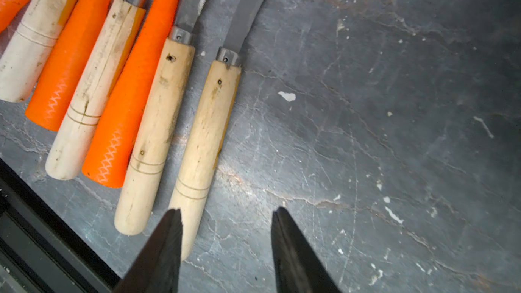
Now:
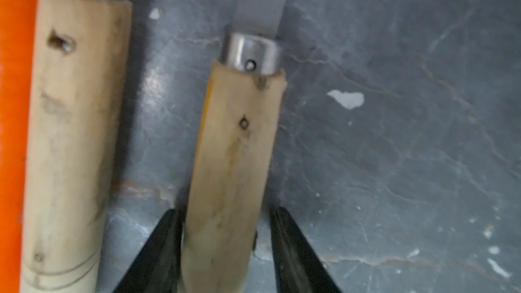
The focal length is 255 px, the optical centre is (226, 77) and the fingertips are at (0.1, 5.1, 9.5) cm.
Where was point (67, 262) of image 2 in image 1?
[153, 159]
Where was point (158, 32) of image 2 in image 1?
[203, 61]
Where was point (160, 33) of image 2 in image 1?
[204, 61]
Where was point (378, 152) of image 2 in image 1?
[306, 126]
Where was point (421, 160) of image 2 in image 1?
[330, 132]
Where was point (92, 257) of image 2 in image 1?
[161, 165]
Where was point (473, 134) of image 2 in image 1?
[354, 119]
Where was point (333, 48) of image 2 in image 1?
[279, 71]
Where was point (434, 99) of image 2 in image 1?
[330, 98]
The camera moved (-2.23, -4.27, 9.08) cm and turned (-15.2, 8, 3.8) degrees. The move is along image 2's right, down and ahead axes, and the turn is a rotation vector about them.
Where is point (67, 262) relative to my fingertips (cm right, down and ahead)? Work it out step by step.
Match in image 1: (153, 159)
Lens distortion: small
Corrected for the turn = (153, 159) rotated by (15.2, -8, -3.8) degrees = (121, 97)
Disparity in y = 97 − 262 = -165 px
Pixels from centre = 97 − 77 = 20 px
Depth = (focal length × move down − pixels from centre × move ahead) / disparity = (255 × (-4.27) − 20 × 9.08) / (-165) = (-1088.85 − 181.6) / (-165) = -1270.45 / (-165) = 7.7 cm
Right of the camera ≈ -4.8 cm
Down from the camera ≈ 5.2 cm
From the fingertips = (right, down, depth) − fingertips = (-4.8, 5.2, 7.7) − (0.1, 5.1, 9.5) = (-4.9, 0.1, -1.8) cm
Is that point where the fingertips would close? maybe
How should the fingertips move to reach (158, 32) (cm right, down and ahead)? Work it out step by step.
Match in image 1: (203, 61)
Lens distortion: small
Corrected for the turn = (203, 61) rotated by (15.2, -8, -3.8) degrees = (160, -8)
Disparity in y = -8 − 32 = -40 px
Pixels from centre = -8 − 77 = -85 px
Depth = (focal length × move down − pixels from centre × move ahead) / disparity = (255 × (-4.27) − (-85) × 9.08) / (-40) = (-1088.85 − (-771.8)) / (-40) = -317.05 / (-40) = 7.9 cm
Right of the camera = (x − centre x) × depth / focal length = (158 − 226) × 7.9 / 255 = -2.1 cm
Down from the camera = (y − centre y) × depth / focal length = (32 − 77) × 7.9 / 255 = -1.4 cm
From the fingertips = (right, down, depth) − fingertips = (-2.1, -1.4, 7.9) − (0.1, 5.1, 9.5) = (-2.2, -6.5, -1.6) cm
Is that point where the fingertips would close? no
